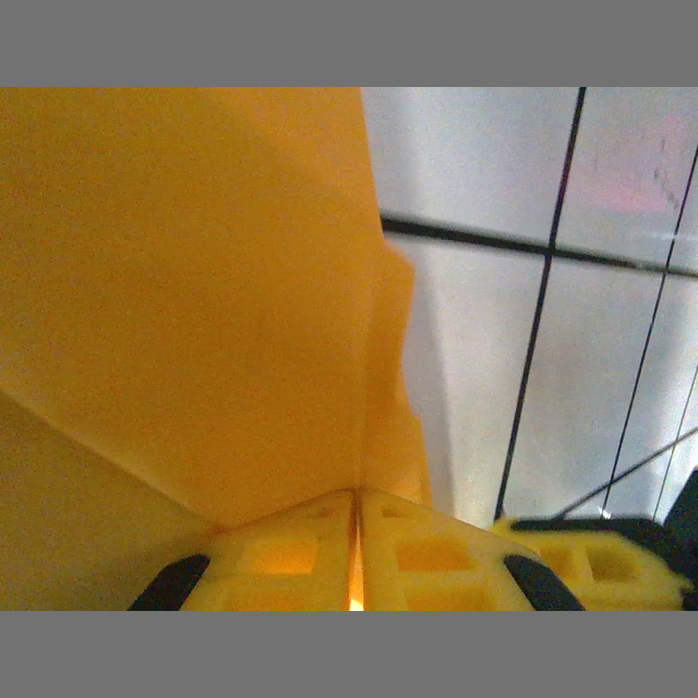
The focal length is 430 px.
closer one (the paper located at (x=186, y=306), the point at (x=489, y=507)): The paper located at (x=186, y=306)
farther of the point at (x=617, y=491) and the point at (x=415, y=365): The point at (x=617, y=491)
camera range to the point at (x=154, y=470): 63 millimeters
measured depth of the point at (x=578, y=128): 114 millimeters
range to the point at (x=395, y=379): 90 millimeters
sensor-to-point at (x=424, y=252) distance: 89 millimeters
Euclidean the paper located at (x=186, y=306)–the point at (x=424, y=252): 50 millimeters
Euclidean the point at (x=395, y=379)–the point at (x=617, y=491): 189 millimeters
